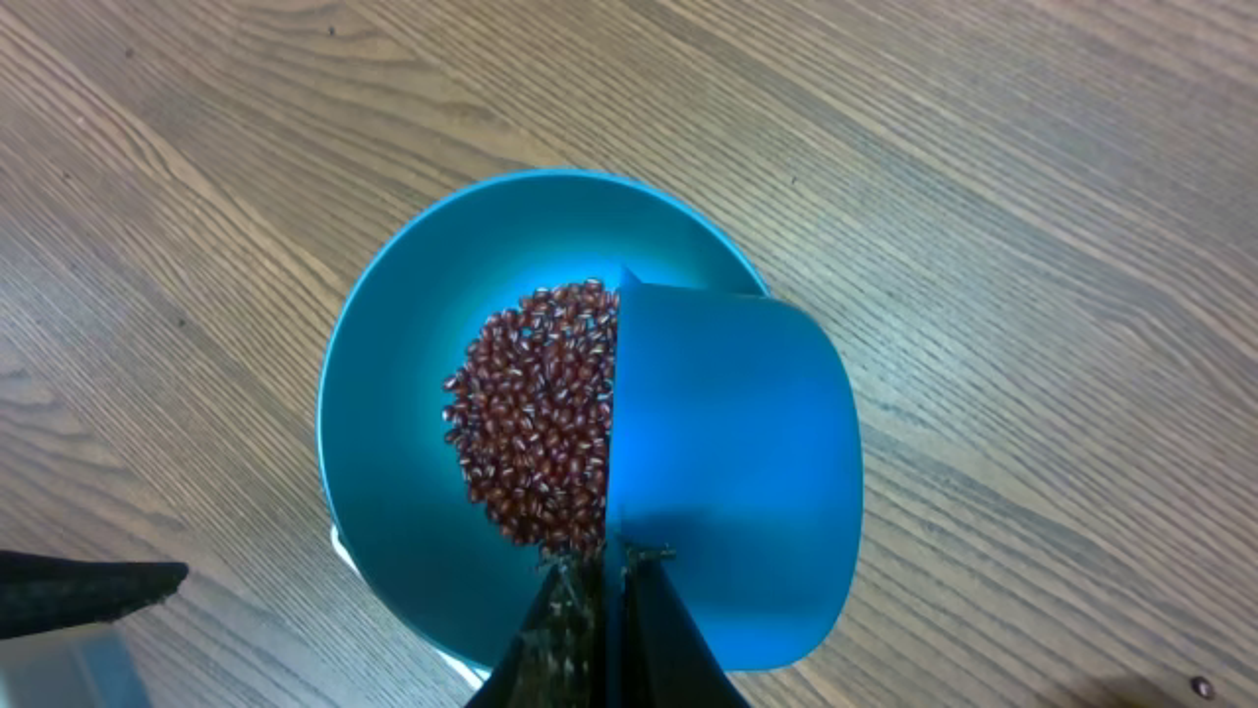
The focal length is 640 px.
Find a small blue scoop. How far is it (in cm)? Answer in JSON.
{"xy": [736, 490], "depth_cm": 10.2}
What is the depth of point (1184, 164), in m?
0.266
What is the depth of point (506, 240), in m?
0.243
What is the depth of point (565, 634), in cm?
6.6
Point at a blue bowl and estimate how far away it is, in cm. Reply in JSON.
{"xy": [543, 227], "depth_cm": 23.9}
